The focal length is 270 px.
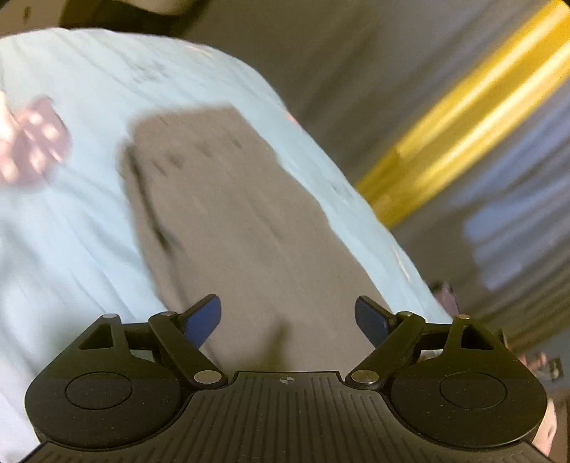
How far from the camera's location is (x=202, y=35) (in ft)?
3.391

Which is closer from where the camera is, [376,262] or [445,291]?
[376,262]

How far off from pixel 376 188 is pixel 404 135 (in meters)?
0.284

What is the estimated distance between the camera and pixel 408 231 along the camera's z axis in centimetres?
114.1

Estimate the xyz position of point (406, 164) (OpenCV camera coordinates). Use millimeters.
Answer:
(541, -309, 1062)

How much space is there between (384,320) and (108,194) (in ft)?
0.687

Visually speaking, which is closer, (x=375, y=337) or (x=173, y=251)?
(x=375, y=337)

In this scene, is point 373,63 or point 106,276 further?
point 373,63

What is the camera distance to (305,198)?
29.6cm

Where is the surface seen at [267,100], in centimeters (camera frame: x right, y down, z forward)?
(-3.4, -27.1, 49.0)

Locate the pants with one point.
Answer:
(228, 213)

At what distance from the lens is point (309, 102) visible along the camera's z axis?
42.12 inches

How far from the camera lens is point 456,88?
820 mm

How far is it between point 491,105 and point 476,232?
60.2 cm

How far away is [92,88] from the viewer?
20.4cm

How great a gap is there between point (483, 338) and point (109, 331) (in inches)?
5.20

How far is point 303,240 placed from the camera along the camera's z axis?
279 millimetres

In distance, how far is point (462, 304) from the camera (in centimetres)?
123.7
